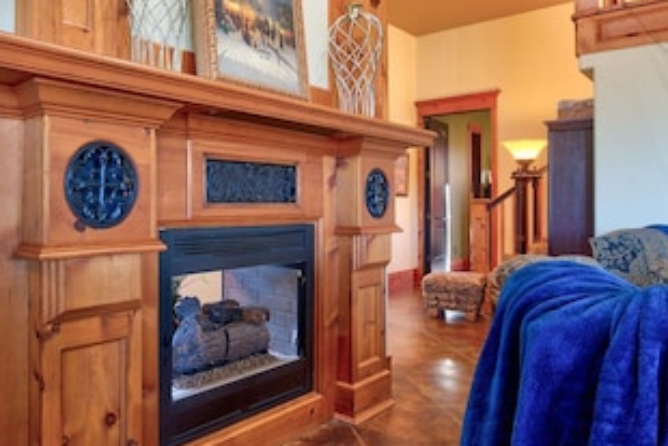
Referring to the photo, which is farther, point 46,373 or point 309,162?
point 309,162

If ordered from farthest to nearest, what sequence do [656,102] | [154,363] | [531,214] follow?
[531,214] → [656,102] → [154,363]

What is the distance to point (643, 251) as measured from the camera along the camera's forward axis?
7.72ft

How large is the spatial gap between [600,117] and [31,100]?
10.9ft

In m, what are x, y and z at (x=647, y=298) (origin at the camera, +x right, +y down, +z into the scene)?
(0.31, 0.07, 0.62)

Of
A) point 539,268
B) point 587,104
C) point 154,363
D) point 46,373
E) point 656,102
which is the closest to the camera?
point 539,268

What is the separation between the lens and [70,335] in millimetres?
1407

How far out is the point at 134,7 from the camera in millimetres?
1595

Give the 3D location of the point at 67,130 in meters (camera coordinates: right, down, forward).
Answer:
(-0.72, -0.25, 1.31)

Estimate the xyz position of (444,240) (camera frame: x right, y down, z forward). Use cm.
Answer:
(132, 16, 723)

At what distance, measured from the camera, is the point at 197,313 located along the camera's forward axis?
2328 millimetres

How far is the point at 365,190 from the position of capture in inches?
101

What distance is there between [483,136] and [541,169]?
1.96 meters

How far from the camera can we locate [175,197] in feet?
5.77

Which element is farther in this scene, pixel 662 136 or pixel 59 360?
pixel 662 136

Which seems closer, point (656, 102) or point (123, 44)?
point (123, 44)

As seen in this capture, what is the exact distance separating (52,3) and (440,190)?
615cm

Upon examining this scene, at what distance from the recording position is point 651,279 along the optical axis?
226cm

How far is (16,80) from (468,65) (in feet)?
18.3

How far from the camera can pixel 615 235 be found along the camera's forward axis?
2.50m

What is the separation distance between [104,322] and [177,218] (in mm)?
432

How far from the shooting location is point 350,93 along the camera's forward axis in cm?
258

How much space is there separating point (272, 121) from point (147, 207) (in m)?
0.66
